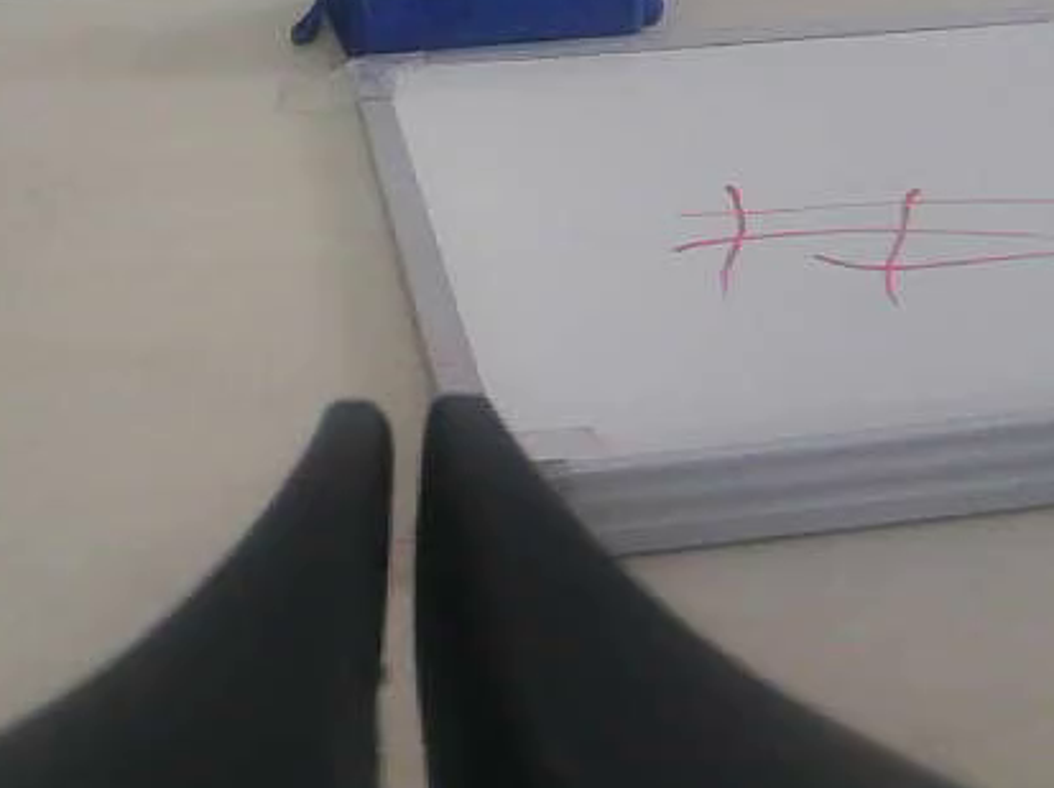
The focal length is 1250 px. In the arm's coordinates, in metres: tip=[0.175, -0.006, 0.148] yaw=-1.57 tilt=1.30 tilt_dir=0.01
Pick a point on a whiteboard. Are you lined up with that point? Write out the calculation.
Whiteboard: at (825, 233)
Spot straight below the gripper: below the picture
Gap right in the picture ≈ 0.151 m
Gap up in the picture ≈ 0.300 m
Picture right, in the arm's axes = (cos(yaw), sin(yaw)) = (cos(-1.57), sin(-1.57)) = (0.001, -1.000)
Picture up, in the arm's axes = (-sin(yaw), cos(yaw)) = (1.000, 0.001)
Move = gap right · picture right + gap up · picture up = 0.151 · (0.001, -1.000) + 0.300 · (1.000, 0.001) = (0.300, -0.151) m
Goal = tip + move = (0.175, -0.006) + (0.300, -0.151) = (0.475, -0.157) m
Distance to move = √(0.300² + (-0.151)²) = 0.336 m
Lined up (within 0.02 m)? 0.336 ≥ 0.02, so no
